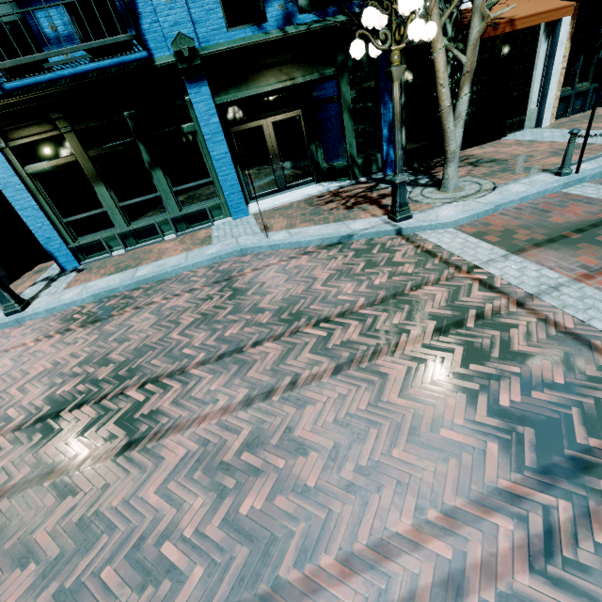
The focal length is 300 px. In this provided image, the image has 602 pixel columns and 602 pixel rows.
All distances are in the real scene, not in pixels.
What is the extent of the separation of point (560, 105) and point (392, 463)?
13977mm

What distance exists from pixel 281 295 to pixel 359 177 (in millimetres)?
6248

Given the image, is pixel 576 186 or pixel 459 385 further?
pixel 576 186

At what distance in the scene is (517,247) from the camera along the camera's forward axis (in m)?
4.78

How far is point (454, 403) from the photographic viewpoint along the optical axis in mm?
2857

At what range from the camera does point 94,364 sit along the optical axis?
4.68m

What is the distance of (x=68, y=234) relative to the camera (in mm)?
8273

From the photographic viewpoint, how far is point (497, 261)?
461 cm

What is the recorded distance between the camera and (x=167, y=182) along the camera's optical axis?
8312mm

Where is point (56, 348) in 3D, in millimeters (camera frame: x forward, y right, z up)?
(5340, -4330, -843)

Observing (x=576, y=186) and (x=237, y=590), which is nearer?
(x=237, y=590)

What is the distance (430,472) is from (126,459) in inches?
117

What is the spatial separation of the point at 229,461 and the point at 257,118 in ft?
29.9

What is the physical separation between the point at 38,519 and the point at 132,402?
51.2 inches

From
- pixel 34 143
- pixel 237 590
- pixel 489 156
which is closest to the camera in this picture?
pixel 237 590

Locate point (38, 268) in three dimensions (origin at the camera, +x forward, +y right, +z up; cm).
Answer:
(945, -826, 102)

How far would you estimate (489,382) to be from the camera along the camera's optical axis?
117 inches

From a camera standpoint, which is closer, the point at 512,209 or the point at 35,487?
the point at 35,487

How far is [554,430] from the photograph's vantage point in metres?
2.48

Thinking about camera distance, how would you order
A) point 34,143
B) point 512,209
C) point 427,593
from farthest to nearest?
point 34,143 > point 512,209 > point 427,593

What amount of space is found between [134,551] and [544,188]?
8.38 meters

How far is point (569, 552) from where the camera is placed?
6.18 ft

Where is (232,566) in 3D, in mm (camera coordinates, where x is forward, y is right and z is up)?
(2195, -497, -1938)
